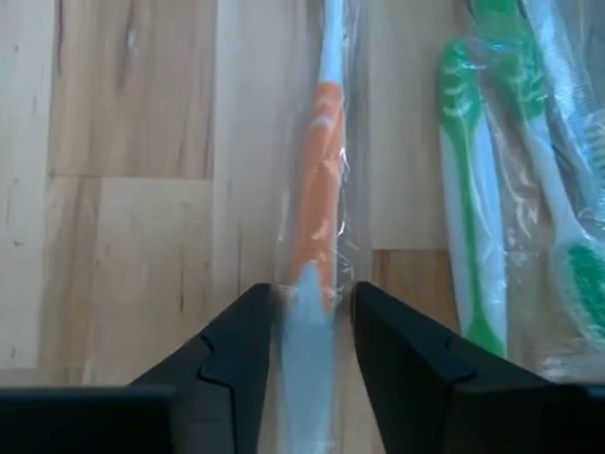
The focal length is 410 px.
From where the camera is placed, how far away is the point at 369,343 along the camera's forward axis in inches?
3.53

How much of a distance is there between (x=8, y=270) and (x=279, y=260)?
6.5 centimetres

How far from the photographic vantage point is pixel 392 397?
0.079 metres

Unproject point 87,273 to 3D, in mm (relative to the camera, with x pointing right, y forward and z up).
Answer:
(-52, 95, -11)

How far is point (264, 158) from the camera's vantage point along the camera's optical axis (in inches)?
4.08

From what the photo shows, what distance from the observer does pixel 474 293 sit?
10.3 cm

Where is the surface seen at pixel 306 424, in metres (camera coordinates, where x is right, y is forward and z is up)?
(0.001, 0.096, -0.047)

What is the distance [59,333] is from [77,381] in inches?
0.48

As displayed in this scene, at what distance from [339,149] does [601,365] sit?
90mm

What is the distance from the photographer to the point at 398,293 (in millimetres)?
105

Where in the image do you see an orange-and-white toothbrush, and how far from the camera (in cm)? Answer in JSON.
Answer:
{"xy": [316, 201], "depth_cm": 10.0}

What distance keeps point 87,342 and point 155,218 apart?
34mm

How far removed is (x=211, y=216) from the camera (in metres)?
0.101

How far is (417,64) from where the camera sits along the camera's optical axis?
112mm

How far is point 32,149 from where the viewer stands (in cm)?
9.4
